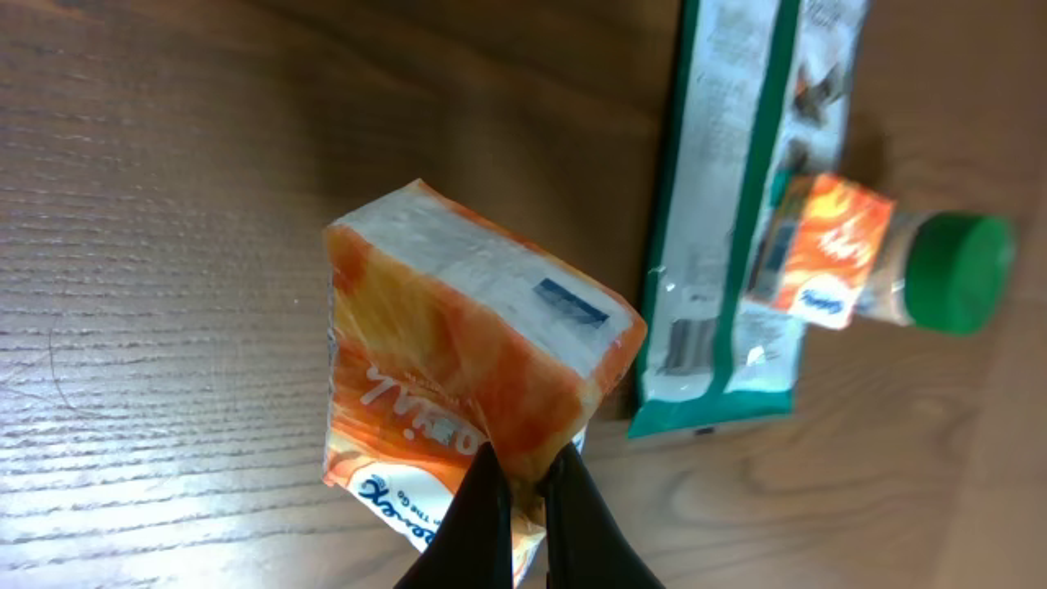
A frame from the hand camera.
[request] Should someone behind the camera, looking the same way, grab the orange snack packet located at x=830, y=221 with their right or left hand to avoid reaching across their body?
Options: left | right
[reply] right
[request] In top-left-origin pixel coordinates, is the y of the orange snack packet located at x=830, y=221 minus the y of the pale green packet located at x=758, y=123 negative or positive?
Options: positive | negative
[reply] positive
